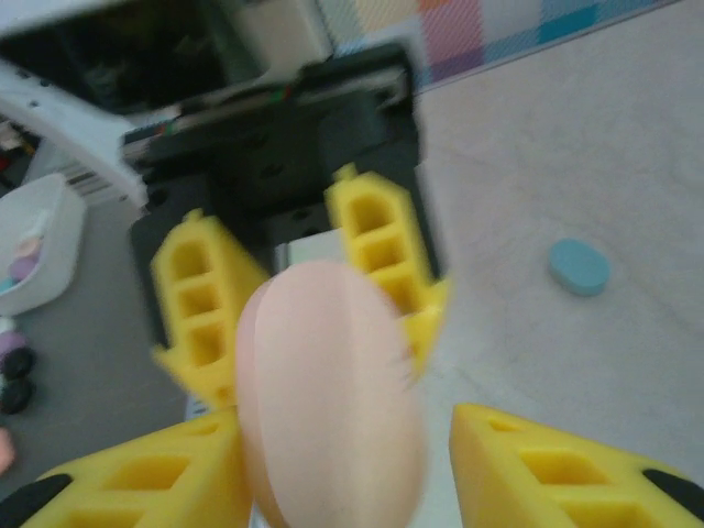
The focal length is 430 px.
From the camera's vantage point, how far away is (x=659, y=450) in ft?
1.10

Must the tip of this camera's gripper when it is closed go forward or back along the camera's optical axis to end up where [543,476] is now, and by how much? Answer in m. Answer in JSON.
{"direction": "back", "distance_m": 0.022}

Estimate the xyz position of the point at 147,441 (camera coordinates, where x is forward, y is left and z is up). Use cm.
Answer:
(7.3, 3.4, -3.0)

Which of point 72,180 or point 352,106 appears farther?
point 72,180

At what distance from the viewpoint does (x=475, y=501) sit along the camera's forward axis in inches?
3.00

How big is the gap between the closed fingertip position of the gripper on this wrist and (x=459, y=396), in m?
0.34

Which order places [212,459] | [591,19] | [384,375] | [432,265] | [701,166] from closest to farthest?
1. [212,459]
2. [384,375]
3. [432,265]
4. [701,166]
5. [591,19]

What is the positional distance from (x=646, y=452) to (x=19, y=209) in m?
0.97

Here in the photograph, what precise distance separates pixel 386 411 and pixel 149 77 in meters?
0.09

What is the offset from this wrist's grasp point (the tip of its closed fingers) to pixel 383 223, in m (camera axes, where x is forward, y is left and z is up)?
(0.030, -0.009, 0.047)

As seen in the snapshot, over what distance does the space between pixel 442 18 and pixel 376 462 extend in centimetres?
70.4

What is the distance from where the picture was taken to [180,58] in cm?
8.7

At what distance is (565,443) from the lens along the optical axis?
7.1 cm

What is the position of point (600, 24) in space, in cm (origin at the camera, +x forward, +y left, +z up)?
(65.2, -38.6, 36.7)

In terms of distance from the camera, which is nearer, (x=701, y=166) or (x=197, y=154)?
(x=197, y=154)

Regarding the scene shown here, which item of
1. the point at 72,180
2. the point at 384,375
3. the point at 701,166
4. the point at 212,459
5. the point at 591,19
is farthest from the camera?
the point at 72,180

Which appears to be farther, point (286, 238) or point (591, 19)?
point (591, 19)

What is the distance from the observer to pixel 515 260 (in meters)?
0.46

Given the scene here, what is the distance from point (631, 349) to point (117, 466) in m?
0.43

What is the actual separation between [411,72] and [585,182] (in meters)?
0.43

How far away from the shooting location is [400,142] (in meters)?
0.12

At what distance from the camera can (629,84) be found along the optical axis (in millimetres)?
533

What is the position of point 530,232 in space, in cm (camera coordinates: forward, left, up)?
(47.1, -20.1, 3.6)

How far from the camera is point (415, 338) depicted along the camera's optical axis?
11.4 centimetres

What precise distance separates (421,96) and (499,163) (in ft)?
0.61

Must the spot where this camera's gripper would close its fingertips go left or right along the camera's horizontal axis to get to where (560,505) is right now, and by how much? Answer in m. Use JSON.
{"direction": "right", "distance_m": 0.026}

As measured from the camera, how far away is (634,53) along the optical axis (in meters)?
0.56
